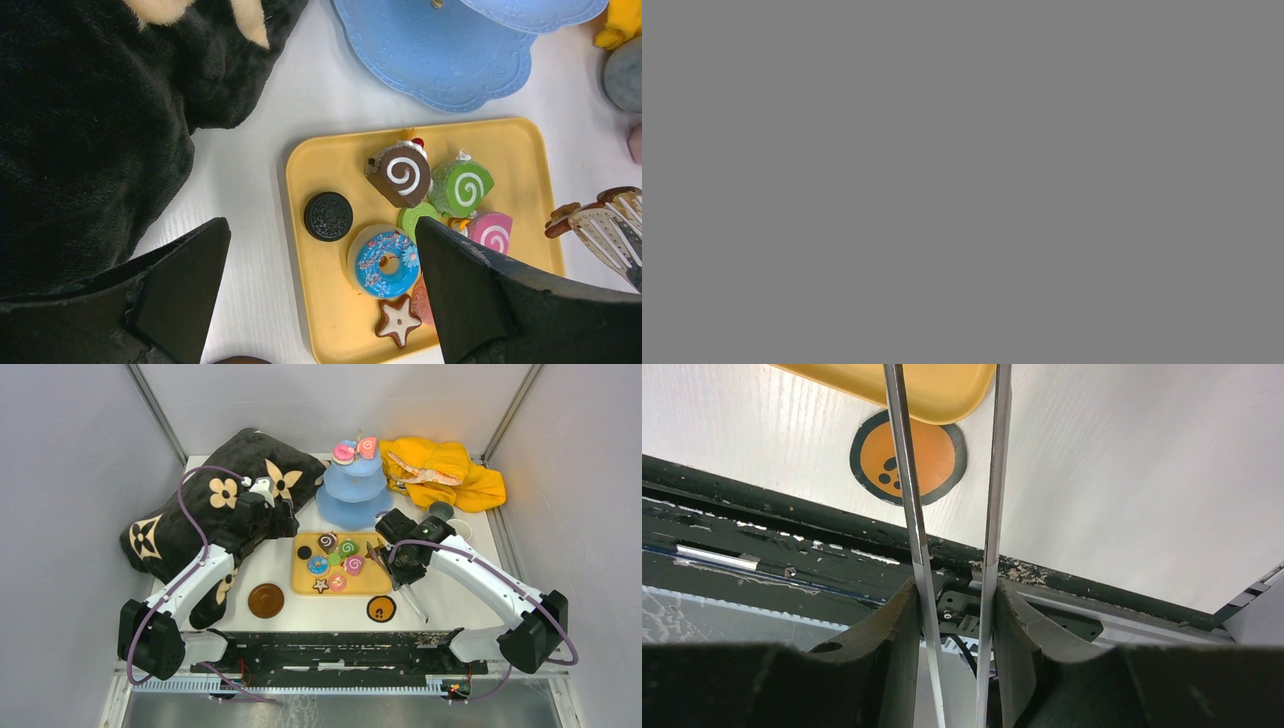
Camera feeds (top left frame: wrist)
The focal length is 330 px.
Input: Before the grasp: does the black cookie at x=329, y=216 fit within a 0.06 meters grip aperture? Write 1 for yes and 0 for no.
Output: 1
